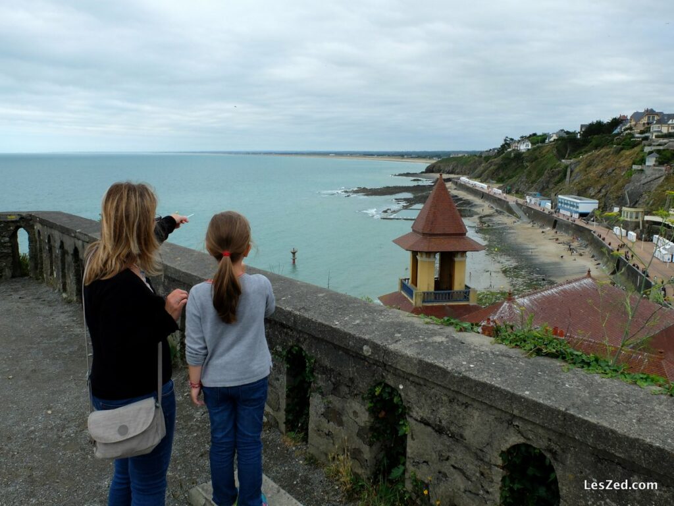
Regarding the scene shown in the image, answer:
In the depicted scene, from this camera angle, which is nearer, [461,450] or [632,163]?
[461,450]

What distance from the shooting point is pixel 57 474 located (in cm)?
356

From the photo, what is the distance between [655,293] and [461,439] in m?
1.83

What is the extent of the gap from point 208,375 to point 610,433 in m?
1.86

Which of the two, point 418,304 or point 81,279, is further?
point 418,304

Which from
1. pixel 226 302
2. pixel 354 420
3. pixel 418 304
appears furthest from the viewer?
pixel 418 304

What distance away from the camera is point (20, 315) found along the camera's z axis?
23.4 ft

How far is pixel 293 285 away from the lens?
14.1 feet

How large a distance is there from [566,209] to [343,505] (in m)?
73.3

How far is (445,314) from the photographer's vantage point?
16.4 meters

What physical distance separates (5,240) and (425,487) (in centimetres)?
940

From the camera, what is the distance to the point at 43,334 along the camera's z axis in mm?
6410

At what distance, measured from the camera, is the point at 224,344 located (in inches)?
103

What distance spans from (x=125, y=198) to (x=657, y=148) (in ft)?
262

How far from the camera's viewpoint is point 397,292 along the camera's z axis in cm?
1972

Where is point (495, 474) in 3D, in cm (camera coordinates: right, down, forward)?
(79, 110, 253)

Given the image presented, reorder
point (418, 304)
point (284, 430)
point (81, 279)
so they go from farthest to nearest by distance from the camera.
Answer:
point (418, 304) → point (81, 279) → point (284, 430)

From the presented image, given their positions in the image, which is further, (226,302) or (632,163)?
(632,163)

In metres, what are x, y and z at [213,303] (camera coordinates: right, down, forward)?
(-0.61, 0.25, 2.49)

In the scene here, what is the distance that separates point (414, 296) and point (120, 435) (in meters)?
15.3

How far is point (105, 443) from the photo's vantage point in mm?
2201

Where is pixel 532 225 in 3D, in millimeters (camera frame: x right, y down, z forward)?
(26905, -3753, 69875)

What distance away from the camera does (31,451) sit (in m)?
3.84
